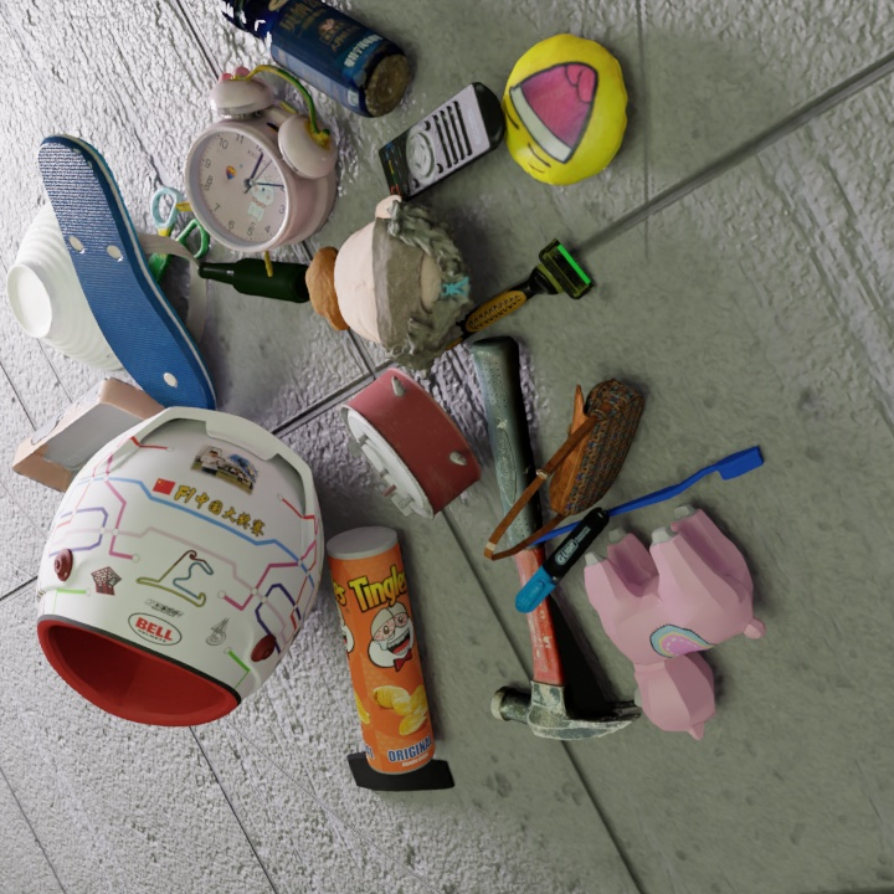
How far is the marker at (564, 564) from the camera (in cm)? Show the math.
Opposite edges: (606, 509), (518, 611)
Physical span across the line of sight ≈ 9.8 cm
Apparent span = √((606 - 518)² + (611 - 509)²) = 135 px
Focal length ≈ 1140 px
Depth = focal length · physical span / apparent span = 1140 · 9.8 / 135 = 82.8 cm
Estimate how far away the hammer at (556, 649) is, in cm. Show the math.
Opposite edges: (474, 342), (607, 734)
Physical span across the line of sight ≈ 31.6 cm
Apparent span = √((607 - 474)² + (734 - 342)²) = 414 px
Depth = focal length · physical span / apparent span = 1140 · 31.6 / 414 = 87.0 cm
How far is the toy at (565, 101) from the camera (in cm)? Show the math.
Opposite edges: (565, 34), (565, 185)
Physical span across the line of sight ≈ 9.8 cm
Apparent span = 185 - 34 = 151 px
Depth = focal length · physical span / apparent span = 1140 · 9.8 / 151 = 74.0 cm
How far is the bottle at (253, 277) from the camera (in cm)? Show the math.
Opposite edges: (198, 267), (306, 285)
Physical span across the line of sight ≈ 9.4 cm
Apparent span = √((306 - 198)² + (285 - 267)²) = 109 px
Depth = focal length · physical span / apparent span = 1140 · 9.4 / 109 = 98.3 cm
